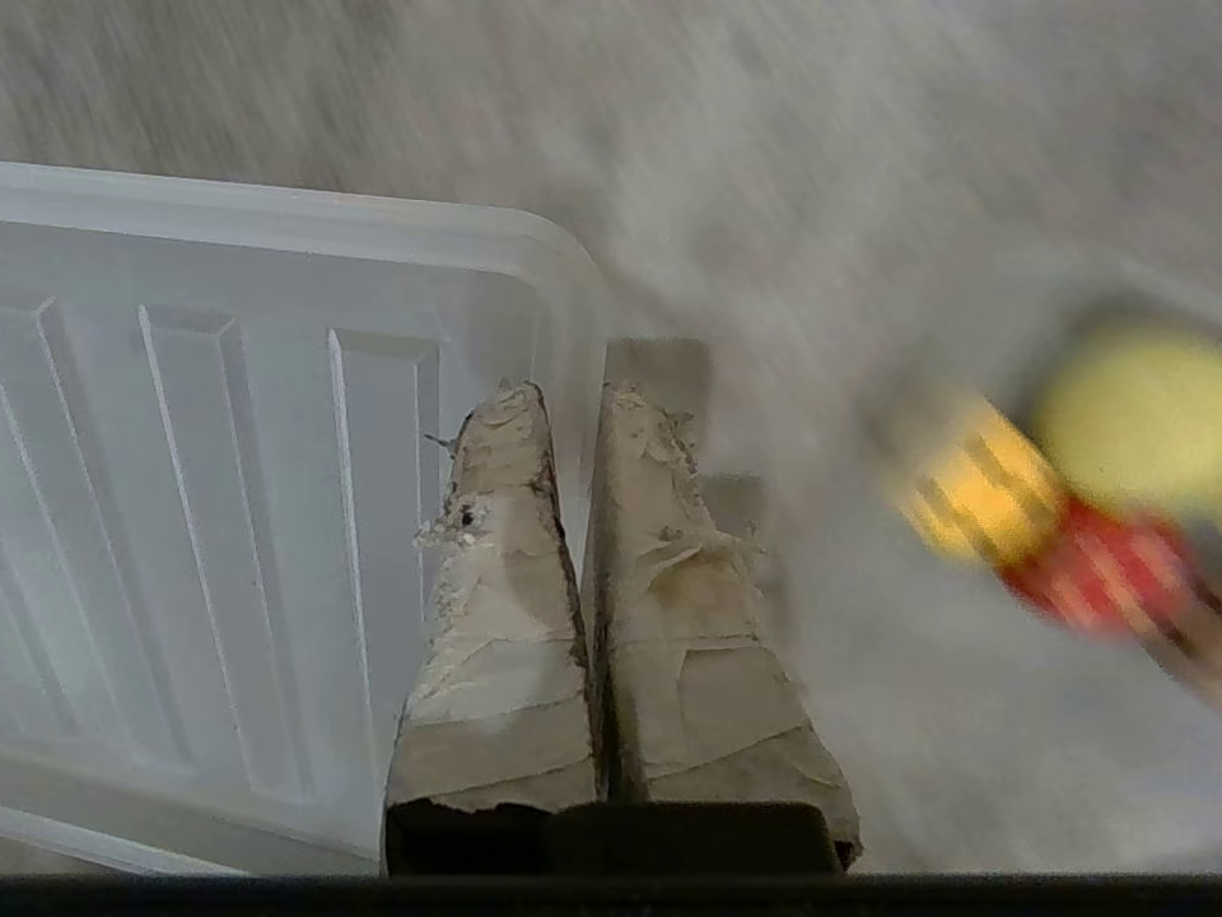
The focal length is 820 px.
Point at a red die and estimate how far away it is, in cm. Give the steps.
Pixel: (1109, 577)
Opposite edges: (1082, 632), (1111, 517)
Apparent span = √((1111 − 1082)² + (632 − 517)²) = 119 px
Actual span ≈ 4.5 cm
Depth = focal length × actual span / apparent span = 820 × 4.5 / 119 = 31.0 cm
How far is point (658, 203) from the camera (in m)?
0.296
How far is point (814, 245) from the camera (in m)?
0.298
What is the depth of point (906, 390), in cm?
31.9
